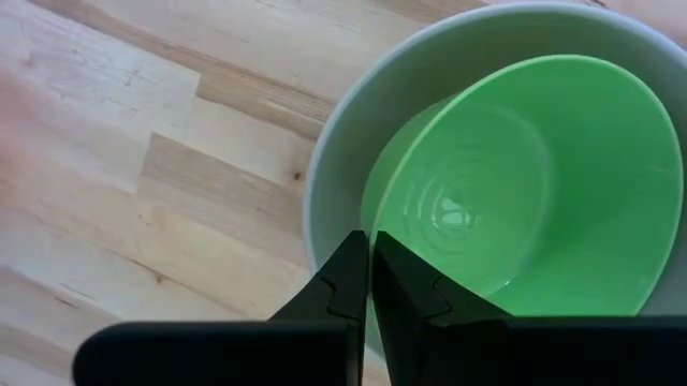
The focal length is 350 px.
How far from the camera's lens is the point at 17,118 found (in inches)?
8.59

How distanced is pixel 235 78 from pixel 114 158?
9.4cm

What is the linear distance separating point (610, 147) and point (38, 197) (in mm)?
320

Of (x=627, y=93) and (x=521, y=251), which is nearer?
(x=627, y=93)

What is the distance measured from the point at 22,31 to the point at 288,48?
163 mm

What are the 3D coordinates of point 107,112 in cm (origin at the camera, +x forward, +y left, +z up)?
(21.0, 14.2, 5.0)

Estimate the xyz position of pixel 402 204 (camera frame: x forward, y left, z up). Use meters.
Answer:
(0.147, -0.025, -0.004)

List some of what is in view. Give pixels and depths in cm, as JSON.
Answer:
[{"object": "green bowl", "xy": [515, 193], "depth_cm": 15.9}, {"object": "pale bowl", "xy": [429, 64], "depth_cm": 15.8}]

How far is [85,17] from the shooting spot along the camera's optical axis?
20.0 centimetres

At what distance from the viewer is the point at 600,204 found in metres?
0.15

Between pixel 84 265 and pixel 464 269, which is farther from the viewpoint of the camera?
pixel 84 265

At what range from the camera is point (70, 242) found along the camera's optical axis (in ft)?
0.76

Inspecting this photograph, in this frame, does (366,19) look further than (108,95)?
No

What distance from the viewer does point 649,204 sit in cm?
13.5

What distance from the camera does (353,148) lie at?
0.17 meters

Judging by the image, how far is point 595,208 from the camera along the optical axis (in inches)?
5.86

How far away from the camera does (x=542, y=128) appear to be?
0.15 m

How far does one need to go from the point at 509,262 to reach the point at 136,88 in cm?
22.5
